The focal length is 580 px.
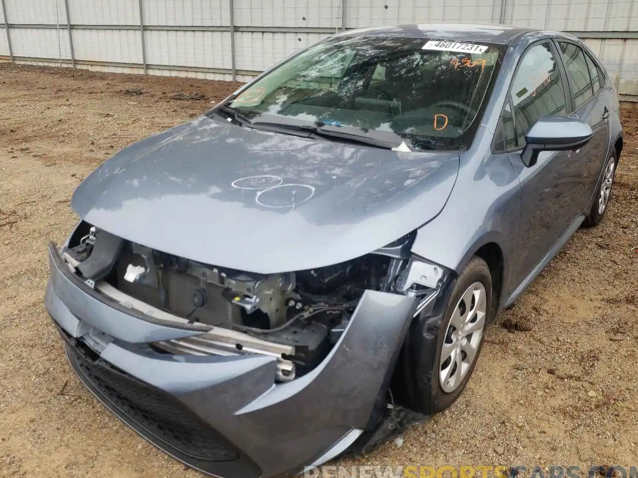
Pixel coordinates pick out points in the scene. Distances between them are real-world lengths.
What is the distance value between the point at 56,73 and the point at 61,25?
177cm

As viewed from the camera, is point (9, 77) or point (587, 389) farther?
point (9, 77)

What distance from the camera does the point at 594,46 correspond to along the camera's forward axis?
30.9 feet

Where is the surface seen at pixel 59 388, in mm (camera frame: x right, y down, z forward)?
(-1248, 719, 2778)

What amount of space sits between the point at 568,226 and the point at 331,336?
237 cm

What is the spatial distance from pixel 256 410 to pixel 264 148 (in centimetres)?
128

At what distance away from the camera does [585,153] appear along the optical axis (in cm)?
369

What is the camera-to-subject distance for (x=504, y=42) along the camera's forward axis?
3.18 meters

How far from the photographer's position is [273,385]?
196 centimetres

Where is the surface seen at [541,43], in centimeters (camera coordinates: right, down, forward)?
(131, -115, 343)

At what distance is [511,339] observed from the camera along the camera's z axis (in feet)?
10.6

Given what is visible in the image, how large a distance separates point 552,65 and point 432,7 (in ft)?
24.6

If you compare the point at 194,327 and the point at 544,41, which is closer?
the point at 194,327

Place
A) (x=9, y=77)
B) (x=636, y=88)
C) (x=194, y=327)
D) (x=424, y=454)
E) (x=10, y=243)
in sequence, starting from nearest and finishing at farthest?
(x=194, y=327)
(x=424, y=454)
(x=10, y=243)
(x=636, y=88)
(x=9, y=77)

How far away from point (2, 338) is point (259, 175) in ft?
6.04

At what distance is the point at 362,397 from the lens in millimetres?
2058

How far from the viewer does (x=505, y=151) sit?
2776 millimetres

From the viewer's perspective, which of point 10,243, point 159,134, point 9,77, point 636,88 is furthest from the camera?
point 9,77

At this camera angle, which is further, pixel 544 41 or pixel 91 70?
pixel 91 70

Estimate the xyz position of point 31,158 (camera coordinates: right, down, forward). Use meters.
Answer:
(-3.37, -0.94, 6.79)

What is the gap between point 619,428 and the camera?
2.56 m

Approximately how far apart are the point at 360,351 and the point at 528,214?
1358 millimetres

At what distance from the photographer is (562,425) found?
257cm
